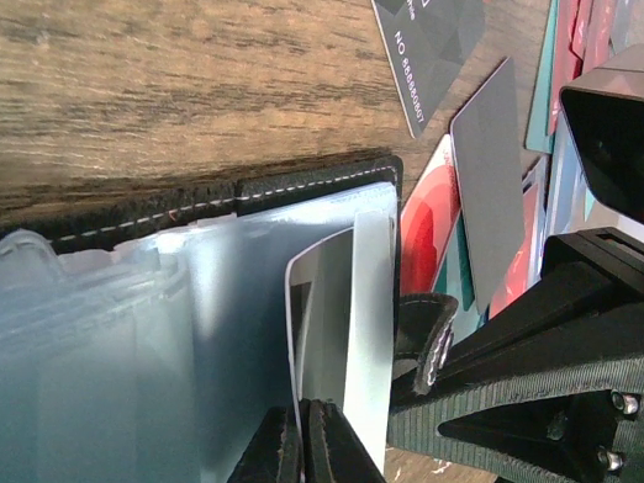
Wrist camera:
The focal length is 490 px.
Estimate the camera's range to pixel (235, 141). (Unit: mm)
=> 84 millimetres
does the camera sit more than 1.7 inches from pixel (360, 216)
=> yes
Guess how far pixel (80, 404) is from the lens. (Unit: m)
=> 0.062 metres
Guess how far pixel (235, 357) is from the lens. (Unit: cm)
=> 8.5 centimetres
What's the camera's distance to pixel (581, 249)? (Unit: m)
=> 0.166 metres
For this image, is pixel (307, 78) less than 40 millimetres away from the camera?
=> no
